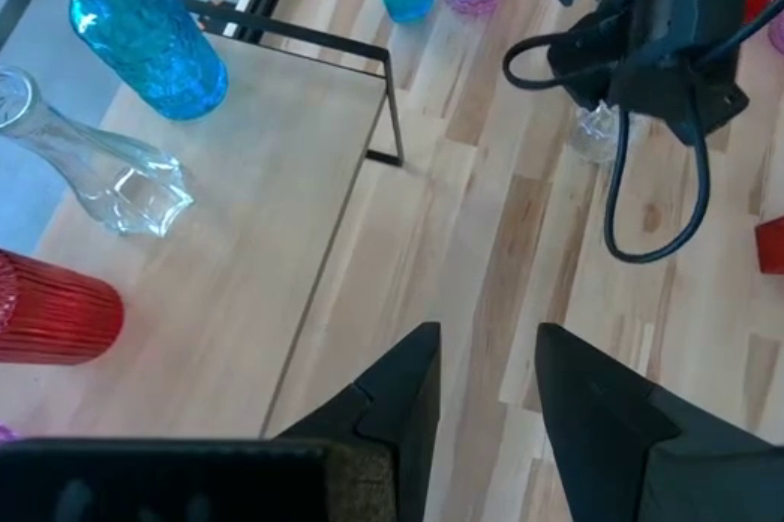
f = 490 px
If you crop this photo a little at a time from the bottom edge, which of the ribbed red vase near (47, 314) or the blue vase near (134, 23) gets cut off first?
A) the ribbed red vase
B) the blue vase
A

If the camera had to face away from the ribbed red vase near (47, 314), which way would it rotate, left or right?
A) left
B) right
B

